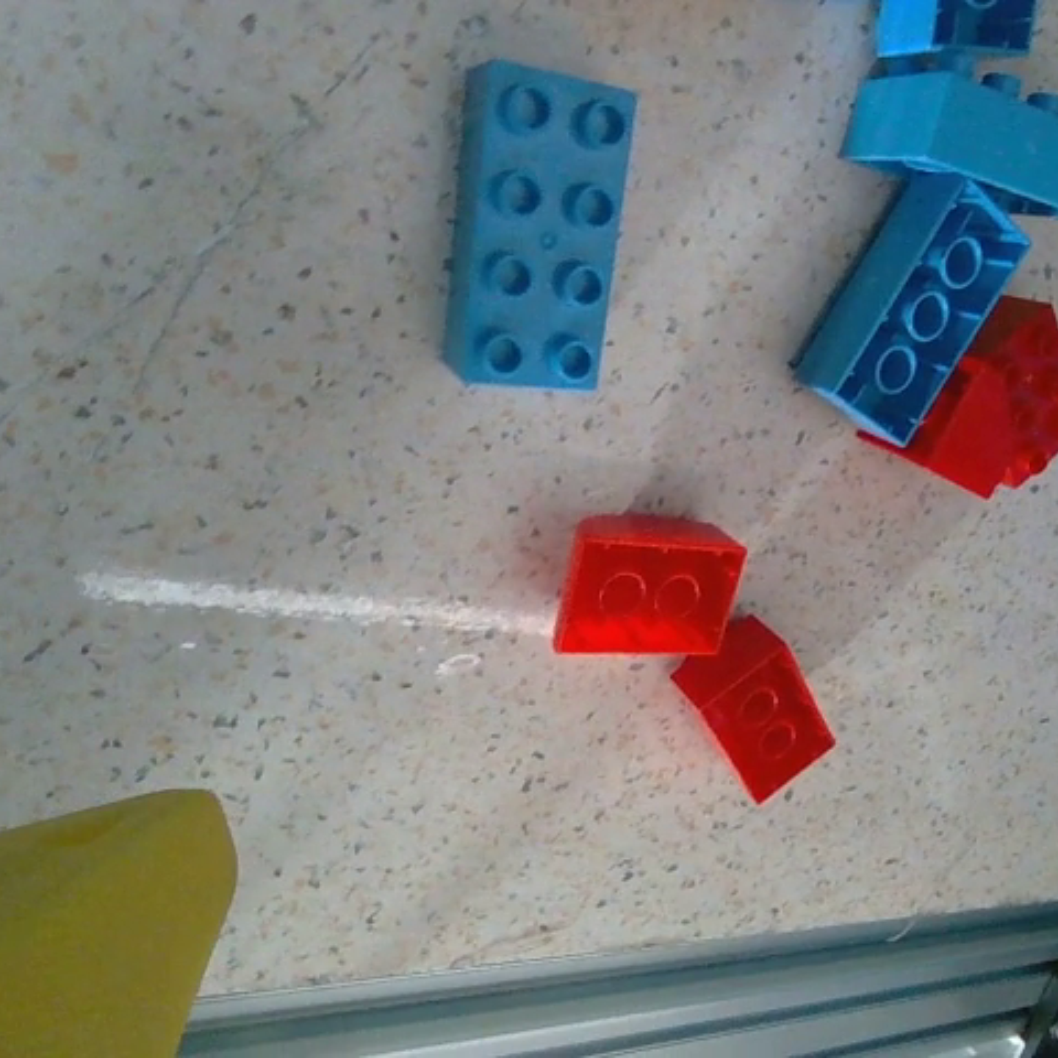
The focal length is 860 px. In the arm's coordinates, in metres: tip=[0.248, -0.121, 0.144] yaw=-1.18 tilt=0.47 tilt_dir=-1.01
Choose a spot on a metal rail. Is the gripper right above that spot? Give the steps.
Metal rail: pixel (598, 1003)
Going straight down, the gripper lands at: (406, 477)
Error right in the picture: about 0.044 m
Error up in the picture: about -0.206 m
Picture right, in the arm's axes = (cos(yaw), sin(yaw)) = (cos(-1.18), sin(-1.18)) = (0.381, -0.925)
Picture up, in the arm's axes = (-sin(yaw), cos(yaw)) = (0.925, 0.381)
Move = error right * picture right + error up * picture up = 0.044 * (0.381, -0.925) + (-0.206) * (0.925, 0.381) = (-0.174, -0.119) m
New position = tip + move = (0.248, -0.121) + (-0.174, -0.119) = (0.074, -0.240) m
Distance to move = sqrt((-0.174)^2 + (-0.119)^2) = 0.211 m
Lined up (within 0.02 m)? 0.211 >= 0.02, so no
